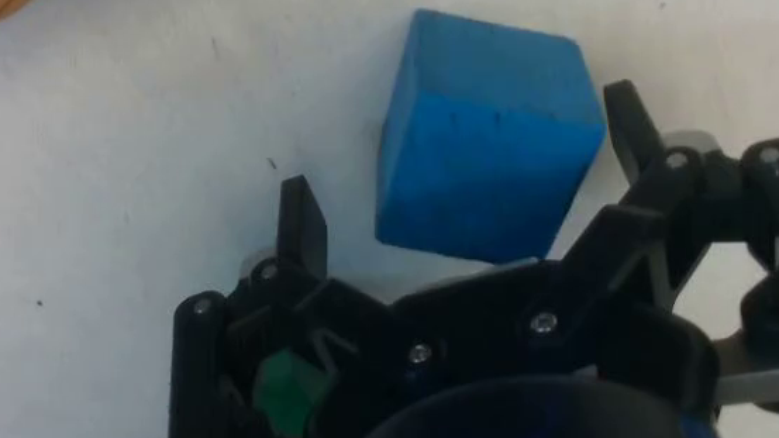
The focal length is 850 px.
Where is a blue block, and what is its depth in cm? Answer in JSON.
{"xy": [495, 128], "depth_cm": 21.4}
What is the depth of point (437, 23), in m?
0.241
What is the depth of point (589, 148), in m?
0.216
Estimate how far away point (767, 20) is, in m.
0.247
